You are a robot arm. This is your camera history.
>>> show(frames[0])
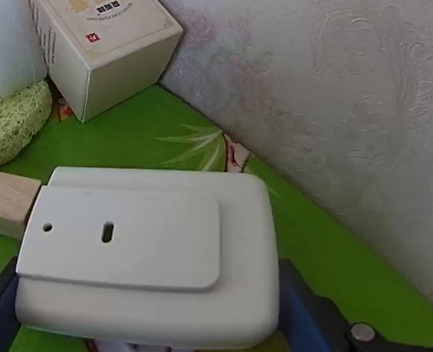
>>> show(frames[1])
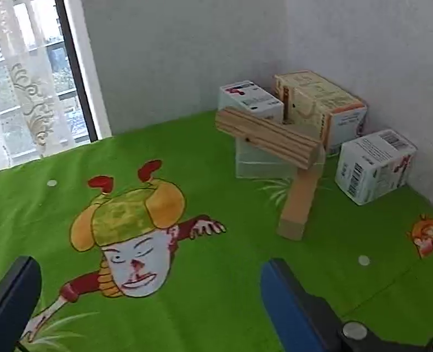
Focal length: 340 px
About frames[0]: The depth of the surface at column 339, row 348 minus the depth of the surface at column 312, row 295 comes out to -2.3 cm.
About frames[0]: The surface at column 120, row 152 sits 18.2 cm from the camera.
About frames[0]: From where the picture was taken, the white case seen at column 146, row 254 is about 9.6 cm away.
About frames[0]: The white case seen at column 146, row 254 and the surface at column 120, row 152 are 9.8 cm apart.
